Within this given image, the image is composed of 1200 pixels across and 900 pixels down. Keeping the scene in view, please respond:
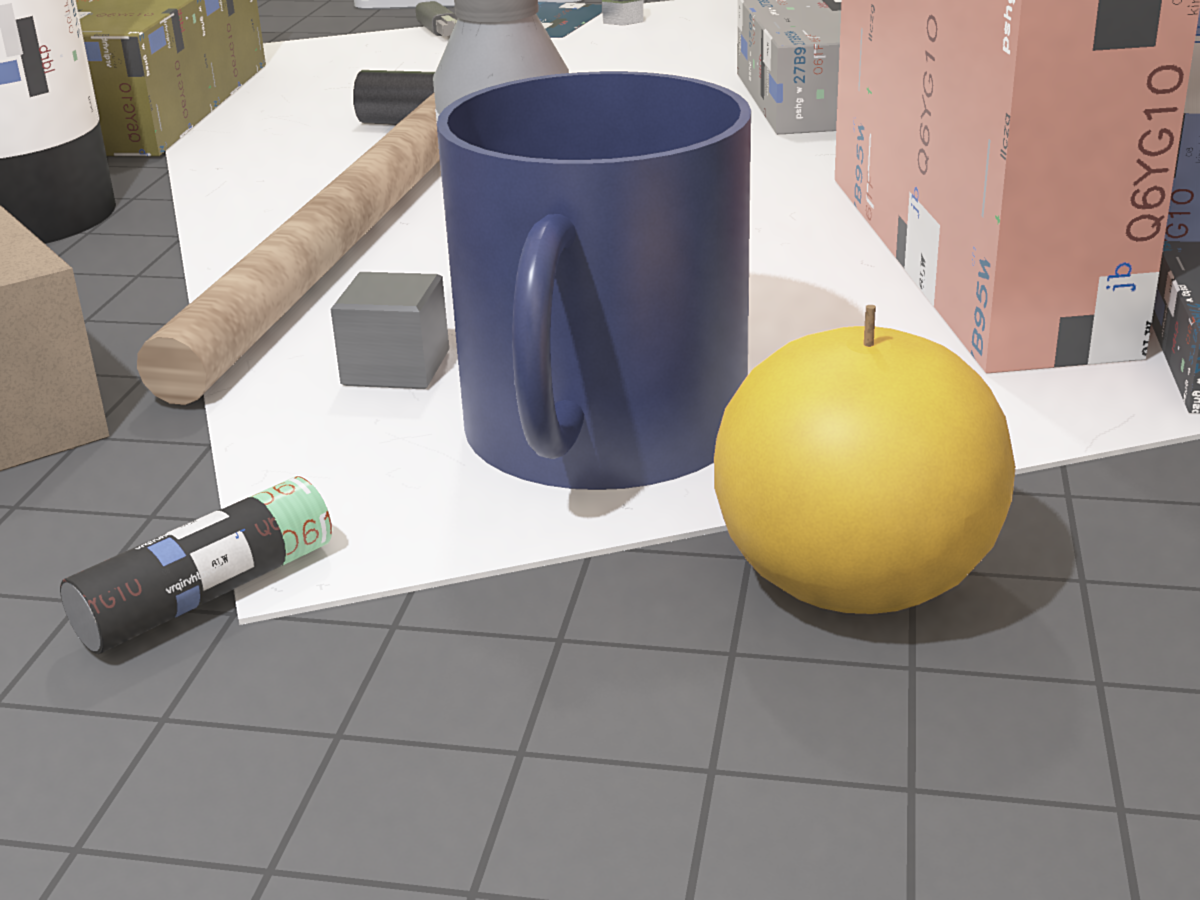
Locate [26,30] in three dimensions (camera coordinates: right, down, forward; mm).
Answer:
(-232, -170, 613)

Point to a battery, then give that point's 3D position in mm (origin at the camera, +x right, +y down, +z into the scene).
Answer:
(194, 563), at (-104, 29, 390)

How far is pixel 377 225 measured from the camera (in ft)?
2.131

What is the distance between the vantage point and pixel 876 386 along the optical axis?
14.06 inches

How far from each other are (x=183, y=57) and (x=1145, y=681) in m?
0.590

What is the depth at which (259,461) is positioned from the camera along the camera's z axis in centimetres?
47.0

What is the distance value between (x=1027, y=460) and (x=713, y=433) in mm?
94

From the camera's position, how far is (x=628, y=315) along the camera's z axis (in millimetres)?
421

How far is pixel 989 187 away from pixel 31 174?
0.394 meters

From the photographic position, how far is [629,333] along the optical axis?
0.424 metres

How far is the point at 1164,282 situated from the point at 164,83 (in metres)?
0.485

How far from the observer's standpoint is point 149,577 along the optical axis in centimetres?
38.3

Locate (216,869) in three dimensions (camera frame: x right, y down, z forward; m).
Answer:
(-0.081, 0.088, 0.319)

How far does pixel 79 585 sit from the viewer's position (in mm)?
375

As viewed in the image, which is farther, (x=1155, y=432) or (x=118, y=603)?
(x=1155, y=432)

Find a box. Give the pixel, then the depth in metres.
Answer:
(791, 61), 0.722 metres

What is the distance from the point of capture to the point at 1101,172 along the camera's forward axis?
0.474m

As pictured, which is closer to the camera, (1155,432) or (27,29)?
(1155,432)

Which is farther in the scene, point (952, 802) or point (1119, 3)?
point (1119, 3)
